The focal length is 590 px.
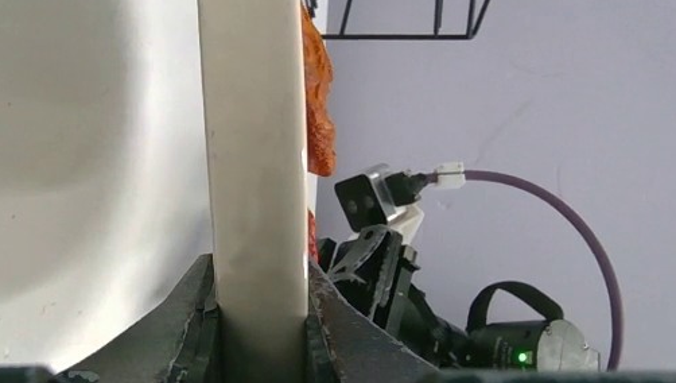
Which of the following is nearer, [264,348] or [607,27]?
[264,348]

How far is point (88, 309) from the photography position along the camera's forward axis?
261 mm

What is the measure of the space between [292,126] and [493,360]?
0.33 m

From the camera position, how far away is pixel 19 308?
21.3 cm

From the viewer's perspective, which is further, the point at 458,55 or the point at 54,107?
the point at 458,55

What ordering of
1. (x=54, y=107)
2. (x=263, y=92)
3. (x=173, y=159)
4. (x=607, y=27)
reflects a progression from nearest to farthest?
(x=263, y=92)
(x=54, y=107)
(x=173, y=159)
(x=607, y=27)

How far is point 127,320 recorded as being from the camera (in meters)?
0.30

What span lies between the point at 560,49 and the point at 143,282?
60.1cm

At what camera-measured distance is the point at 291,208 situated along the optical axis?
100 mm

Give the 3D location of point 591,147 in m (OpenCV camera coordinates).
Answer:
(0.301, -0.052, 0.738)

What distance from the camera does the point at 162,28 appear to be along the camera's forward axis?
0.31 metres

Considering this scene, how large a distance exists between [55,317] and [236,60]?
191 millimetres

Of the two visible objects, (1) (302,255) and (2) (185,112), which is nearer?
(1) (302,255)

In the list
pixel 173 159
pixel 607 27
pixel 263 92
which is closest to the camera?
pixel 263 92

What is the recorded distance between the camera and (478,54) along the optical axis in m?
0.74

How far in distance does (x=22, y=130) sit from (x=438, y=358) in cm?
29.7

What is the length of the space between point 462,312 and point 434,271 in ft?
0.21

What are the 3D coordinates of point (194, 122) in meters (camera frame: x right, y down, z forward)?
(-0.092, -0.044, 0.365)

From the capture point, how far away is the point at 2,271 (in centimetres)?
20.2

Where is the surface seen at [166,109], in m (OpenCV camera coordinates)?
(-0.098, -0.046, 0.324)

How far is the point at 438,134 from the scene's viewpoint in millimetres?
763

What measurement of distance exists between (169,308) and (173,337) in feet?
0.05

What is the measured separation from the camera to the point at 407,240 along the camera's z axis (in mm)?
416
